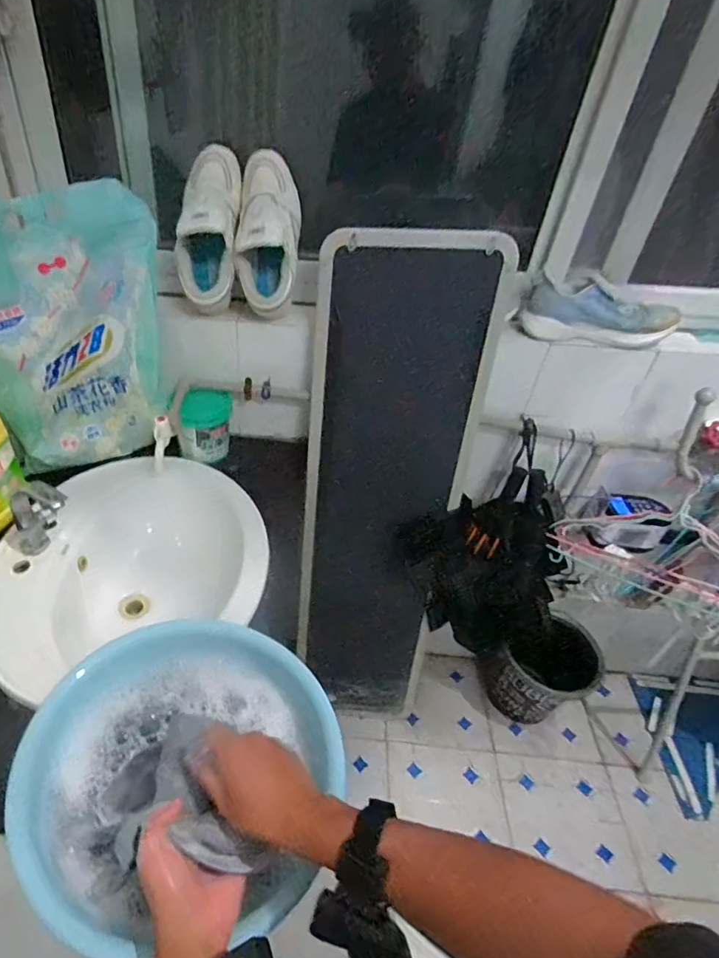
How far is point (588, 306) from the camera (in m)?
0.95
